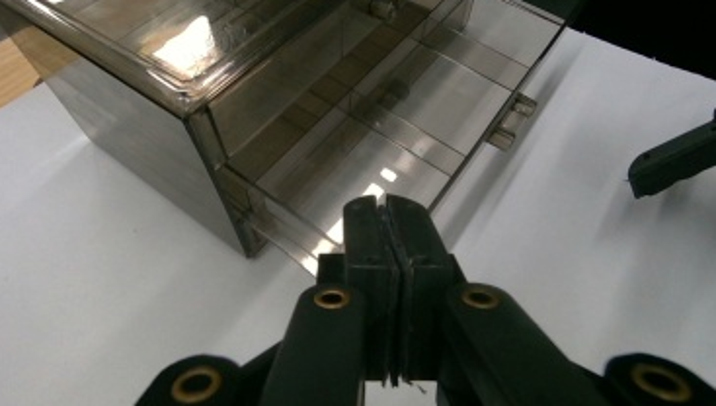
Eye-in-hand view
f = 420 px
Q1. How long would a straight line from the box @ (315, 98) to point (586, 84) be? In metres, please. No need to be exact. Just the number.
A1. 0.20

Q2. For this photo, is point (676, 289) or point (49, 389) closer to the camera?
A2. point (49, 389)

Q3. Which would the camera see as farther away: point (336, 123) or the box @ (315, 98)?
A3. point (336, 123)

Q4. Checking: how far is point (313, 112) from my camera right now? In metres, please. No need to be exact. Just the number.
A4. 0.19

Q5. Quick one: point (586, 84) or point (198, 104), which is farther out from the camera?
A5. point (586, 84)

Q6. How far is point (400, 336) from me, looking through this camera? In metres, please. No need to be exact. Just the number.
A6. 0.08

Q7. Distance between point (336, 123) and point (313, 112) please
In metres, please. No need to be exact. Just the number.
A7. 0.03

